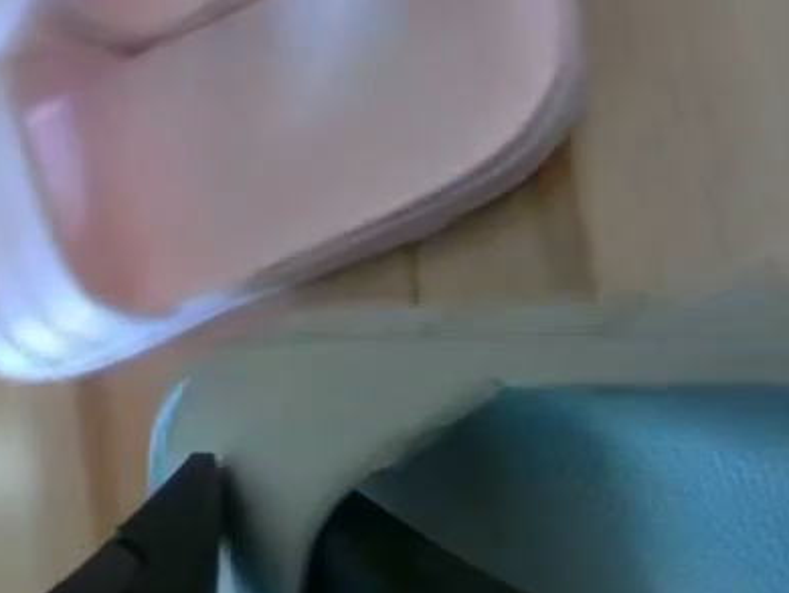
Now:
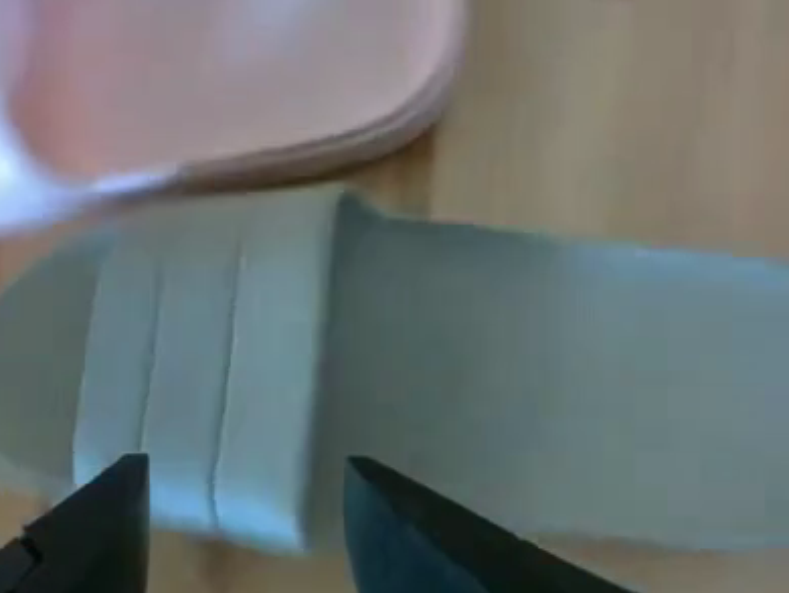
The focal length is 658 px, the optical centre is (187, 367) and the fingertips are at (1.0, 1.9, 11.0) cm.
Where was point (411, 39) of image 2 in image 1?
[516, 55]
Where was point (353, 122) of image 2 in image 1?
[457, 168]
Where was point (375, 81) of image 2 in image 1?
[479, 106]
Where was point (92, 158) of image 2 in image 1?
[164, 287]
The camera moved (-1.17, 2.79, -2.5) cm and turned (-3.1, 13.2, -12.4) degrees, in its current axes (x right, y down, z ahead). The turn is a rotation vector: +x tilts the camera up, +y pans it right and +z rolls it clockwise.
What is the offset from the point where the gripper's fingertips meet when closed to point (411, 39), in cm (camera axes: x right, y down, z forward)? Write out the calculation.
Match in image 1: (516, 55)
Lens distortion: small
Corrected for the turn = (516, 55) rotated by (3.1, -13.2, 12.4) degrees = (406, 99)
Shift in y = 99 - 39 = 60 px
Pixels from centre = 99 - 367 = -268 px
Depth = (focal length * move down - pixels from centre * move ahead) / shift = (658 * 2.79 - (-268) * (-2.5)) / 60 = (1835.82 - 670) / 60 = 1165.82 / 60 = 19.4 cm
Right of the camera = (x - centre x) * depth / focal length = (411 - 187) * 19.4 / 658 = 6.6 cm
Down from the camera = (y - centre y) * depth / focal length = (39 - 367) * 19.4 / 658 = -9.7 cm
Offset = (right, down, depth) - fingertips = (6.6, -9.7, 19.4) - (1.0, 1.9, 11.0) = (5.6, -11.6, 8.4) cm
Between the fingers? no
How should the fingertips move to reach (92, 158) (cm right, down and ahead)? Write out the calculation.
Match in image 1: (164, 287)
Lens distortion: small
Corrected for the turn = (164, 287) rotated by (3.1, -13.2, 12.4) degrees = (31, 227)
Shift in y = 227 - 158 = 69 px
Pixels from centre = 227 - 367 = -140 px
Depth = (focal length * move down - pixels from centre * move ahead) / shift = (658 * 2.79 - (-140) * (-2.5)) / 69 = (1835.82 - 350) / 69 = 1485.82 / 69 = 21.5 cm
Right of the camera = (x - centre x) * depth / focal length = (92 - 187) * 21.5 / 658 = -3.1 cm
Down from the camera = (y - centre y) * depth / focal length = (158 - 367) * 21.5 / 658 = -6.8 cm
Offset = (right, down, depth) - fingertips = (-3.1, -6.8, 21.5) - (1.0, 1.9, 11.0) = (-4.1, -8.7, 10.5) cm
Between the fingers? no
